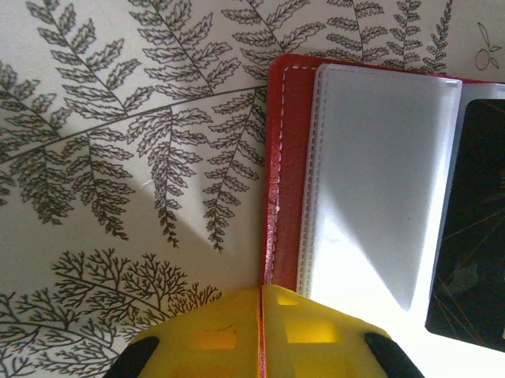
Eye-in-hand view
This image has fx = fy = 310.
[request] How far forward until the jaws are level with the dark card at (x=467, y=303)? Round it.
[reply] Estimated 1 centimetre.
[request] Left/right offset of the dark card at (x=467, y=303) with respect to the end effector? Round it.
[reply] Maybe 7 centimetres right.
